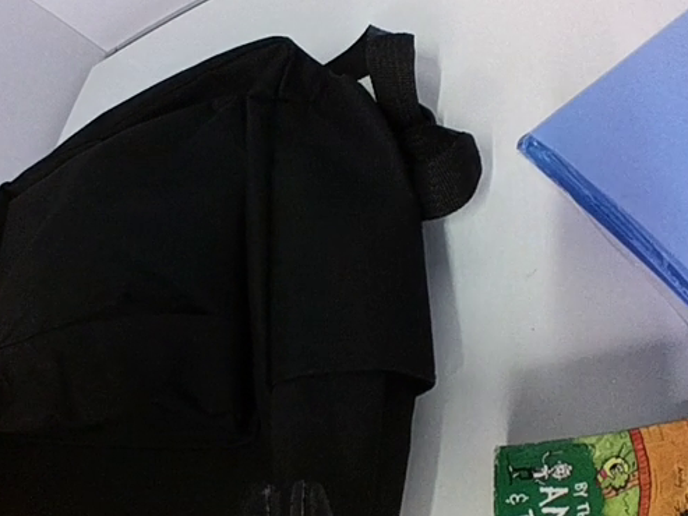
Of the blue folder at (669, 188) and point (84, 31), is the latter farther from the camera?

Yes.

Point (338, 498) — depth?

Roughly 6.5 in.

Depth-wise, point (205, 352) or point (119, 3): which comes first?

Point (205, 352).

